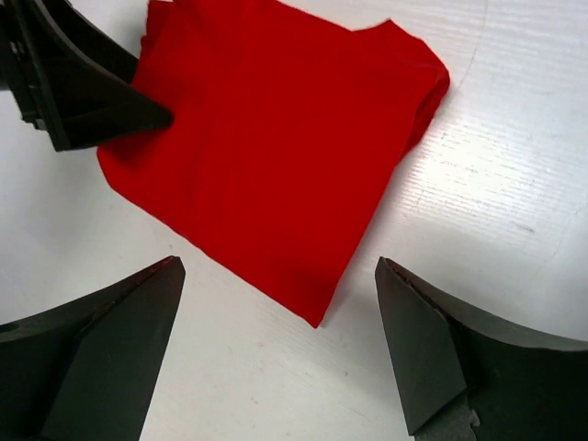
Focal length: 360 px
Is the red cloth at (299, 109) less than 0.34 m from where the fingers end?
Yes

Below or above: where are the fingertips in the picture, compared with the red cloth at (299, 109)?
Below

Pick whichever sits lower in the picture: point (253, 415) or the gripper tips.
Point (253, 415)

